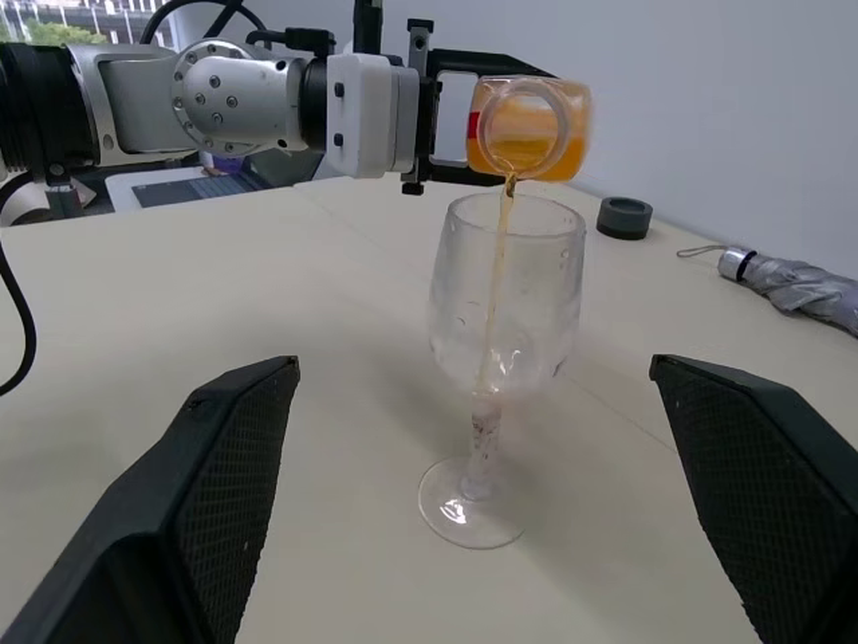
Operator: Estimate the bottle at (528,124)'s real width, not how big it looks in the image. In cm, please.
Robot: about 5.5 cm
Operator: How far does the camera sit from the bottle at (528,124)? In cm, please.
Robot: about 23.8 cm
